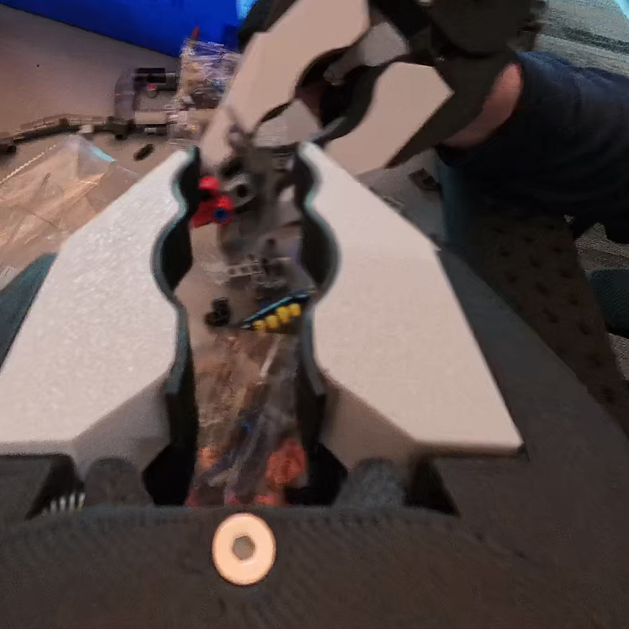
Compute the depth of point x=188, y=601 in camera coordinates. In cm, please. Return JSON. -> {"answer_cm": 5.2}
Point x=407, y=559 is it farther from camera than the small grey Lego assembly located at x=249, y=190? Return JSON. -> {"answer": false}
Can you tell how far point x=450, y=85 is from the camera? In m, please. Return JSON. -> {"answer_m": 0.186}
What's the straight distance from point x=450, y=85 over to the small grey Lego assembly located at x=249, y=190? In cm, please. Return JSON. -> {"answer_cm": 9.2}
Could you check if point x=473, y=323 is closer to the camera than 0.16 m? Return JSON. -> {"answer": true}
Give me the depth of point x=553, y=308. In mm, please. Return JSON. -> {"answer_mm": 348}
